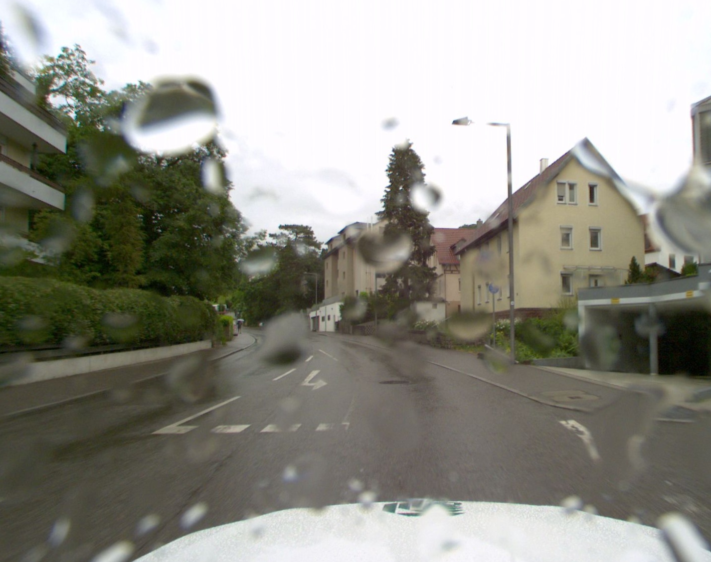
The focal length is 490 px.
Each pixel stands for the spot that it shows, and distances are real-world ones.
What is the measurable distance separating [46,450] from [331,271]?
7013 cm

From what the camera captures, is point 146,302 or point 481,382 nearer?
point 481,382

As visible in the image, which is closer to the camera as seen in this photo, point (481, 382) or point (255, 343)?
point (481, 382)

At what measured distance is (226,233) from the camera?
30318 mm

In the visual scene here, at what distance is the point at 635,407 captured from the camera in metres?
7.08

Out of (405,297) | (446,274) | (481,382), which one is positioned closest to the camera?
(481,382)

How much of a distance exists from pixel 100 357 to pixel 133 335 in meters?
1.32

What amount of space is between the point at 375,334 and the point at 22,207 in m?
26.1

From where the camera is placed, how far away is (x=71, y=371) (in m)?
14.1

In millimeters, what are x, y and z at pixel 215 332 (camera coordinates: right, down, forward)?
(-7490, 2834, 27713)

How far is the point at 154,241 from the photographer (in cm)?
2857

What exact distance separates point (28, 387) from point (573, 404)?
1196cm

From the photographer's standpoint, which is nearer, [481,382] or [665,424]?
[665,424]

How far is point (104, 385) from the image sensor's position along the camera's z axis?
42.9 feet

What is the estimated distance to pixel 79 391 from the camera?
38.4 ft

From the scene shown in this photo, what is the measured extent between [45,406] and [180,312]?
12.0 m

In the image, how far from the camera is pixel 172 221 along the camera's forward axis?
2751 cm

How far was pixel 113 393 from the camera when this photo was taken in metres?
12.1

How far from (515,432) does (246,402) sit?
5726mm

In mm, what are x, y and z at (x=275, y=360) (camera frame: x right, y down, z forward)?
(-3340, 3414, 21536)

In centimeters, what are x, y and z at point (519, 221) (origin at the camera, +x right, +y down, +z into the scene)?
(1013, -359, 2909)

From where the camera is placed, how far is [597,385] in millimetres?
9727

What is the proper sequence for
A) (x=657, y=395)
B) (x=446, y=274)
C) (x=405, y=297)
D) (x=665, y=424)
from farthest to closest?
(x=446, y=274) → (x=405, y=297) → (x=657, y=395) → (x=665, y=424)
